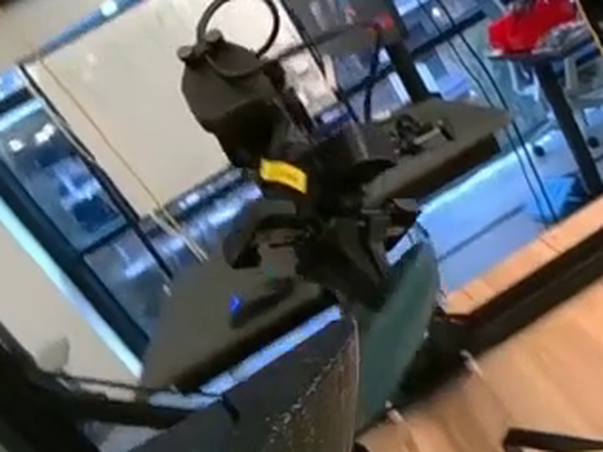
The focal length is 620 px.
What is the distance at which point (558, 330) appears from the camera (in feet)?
2.16

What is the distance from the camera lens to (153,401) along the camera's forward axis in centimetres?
72.0

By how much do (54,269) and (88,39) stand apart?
1.24 m

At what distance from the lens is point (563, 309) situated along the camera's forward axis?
0.69 m

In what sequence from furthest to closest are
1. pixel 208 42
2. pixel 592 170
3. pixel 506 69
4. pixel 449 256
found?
pixel 506 69
pixel 449 256
pixel 592 170
pixel 208 42

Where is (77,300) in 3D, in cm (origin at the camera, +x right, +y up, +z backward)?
(-116.9, -40.3, -362.5)

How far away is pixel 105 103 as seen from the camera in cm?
315.4

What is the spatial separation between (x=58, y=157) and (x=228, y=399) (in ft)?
12.11

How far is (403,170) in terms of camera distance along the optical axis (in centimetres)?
106.0

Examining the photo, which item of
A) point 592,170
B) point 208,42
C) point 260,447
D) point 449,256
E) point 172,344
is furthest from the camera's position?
point 449,256

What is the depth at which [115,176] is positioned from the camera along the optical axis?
326.0 cm

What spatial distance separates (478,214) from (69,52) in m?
2.15

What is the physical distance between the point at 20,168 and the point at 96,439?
311.8cm

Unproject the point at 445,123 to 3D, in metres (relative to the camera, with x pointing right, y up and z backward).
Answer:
(0.267, 0.191, -1.124)

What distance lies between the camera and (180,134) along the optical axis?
3.21 meters

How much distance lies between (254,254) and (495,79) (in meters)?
3.41

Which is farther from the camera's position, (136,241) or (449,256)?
(136,241)

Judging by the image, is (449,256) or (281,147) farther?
(449,256)

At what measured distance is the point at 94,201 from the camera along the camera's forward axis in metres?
3.61

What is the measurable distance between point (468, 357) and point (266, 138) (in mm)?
373

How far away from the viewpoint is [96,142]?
3.21 metres

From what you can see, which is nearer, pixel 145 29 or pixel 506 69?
pixel 145 29

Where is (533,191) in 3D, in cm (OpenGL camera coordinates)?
(124.5, 18.7, -318.2)
